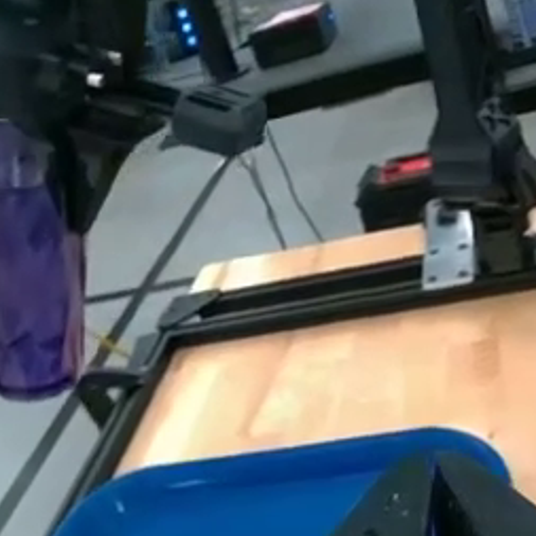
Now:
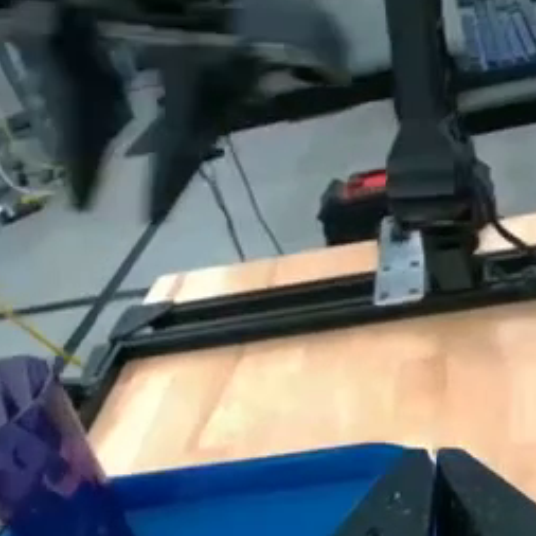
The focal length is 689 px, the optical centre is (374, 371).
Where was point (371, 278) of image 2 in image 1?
[418, 262]
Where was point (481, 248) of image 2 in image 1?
[532, 229]
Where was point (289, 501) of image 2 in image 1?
[345, 486]
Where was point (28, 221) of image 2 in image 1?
hidden
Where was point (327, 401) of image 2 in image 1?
[379, 386]
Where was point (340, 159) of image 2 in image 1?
[379, 143]
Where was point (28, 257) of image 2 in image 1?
hidden
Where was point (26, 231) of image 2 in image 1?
hidden
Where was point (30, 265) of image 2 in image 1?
hidden
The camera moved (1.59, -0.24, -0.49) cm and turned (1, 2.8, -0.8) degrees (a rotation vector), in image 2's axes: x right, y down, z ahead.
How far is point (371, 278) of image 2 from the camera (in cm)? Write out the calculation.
Match in image 1: (418, 262)
Lens distortion: small
With the camera's turn undone = (418, 262) rotated by (-1, -2.8, 0.8) degrees = (386, 275)
Disparity in x = 386 − 371 = 15 px
Pixels from centre = 386 − 374 = 12 px
Depth = (focal length × move right − pixels from centre × move ahead) ÷ disparity = (689 × 1.59 − 12 × (-0.49)) ÷ 15 = (1095.51 − (-5.88)) ÷ 15 = 1101.39 ÷ 15 = 73.4 cm
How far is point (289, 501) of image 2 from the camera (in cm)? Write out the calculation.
Match in image 1: (345, 486)
Lens distortion: small
With the camera's turn undone = (345, 486) rotated by (-1, -2.8, 0.8) degrees = (309, 498)
Disparity in x = 309 − 289 = 20 px
Pixels from centre = 309 − 374 = -65 px
Depth = (focal length × move right − pixels from centre × move ahead) ÷ disparity = (689 × 1.59 − (-65) × (-0.49)) ÷ 20 = (1095.51 − 31.85) ÷ 20 = 1063.66 ÷ 20 = 53.2 cm
